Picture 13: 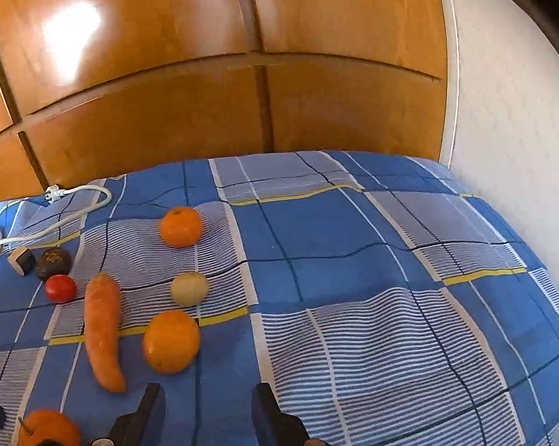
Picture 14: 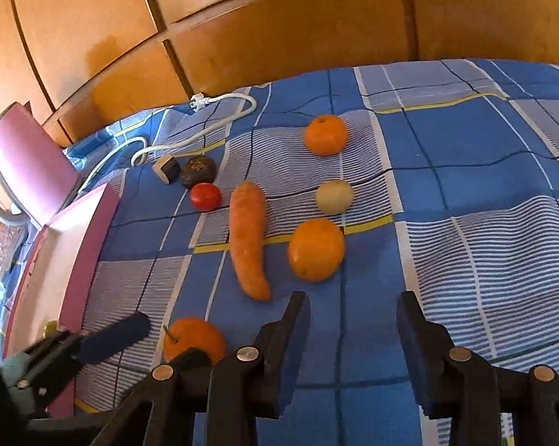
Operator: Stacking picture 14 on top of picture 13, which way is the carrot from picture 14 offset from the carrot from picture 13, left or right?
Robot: right
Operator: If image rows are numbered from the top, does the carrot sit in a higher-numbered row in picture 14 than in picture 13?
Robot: no
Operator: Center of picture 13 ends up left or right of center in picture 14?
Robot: right
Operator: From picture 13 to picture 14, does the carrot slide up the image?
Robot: yes
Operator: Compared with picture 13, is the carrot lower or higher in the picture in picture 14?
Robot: higher
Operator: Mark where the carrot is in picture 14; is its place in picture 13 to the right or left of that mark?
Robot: left
